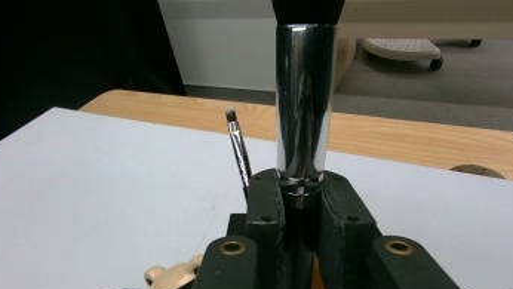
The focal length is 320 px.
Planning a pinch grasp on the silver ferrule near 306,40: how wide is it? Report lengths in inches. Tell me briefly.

The width of the silver ferrule near 306,40 is 0.5 in.

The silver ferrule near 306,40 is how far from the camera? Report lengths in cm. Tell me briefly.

The silver ferrule near 306,40 is at a depth of 7.2 cm.

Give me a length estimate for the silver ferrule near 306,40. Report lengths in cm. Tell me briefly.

From one end to the other, the silver ferrule near 306,40 is roughly 4.2 cm.

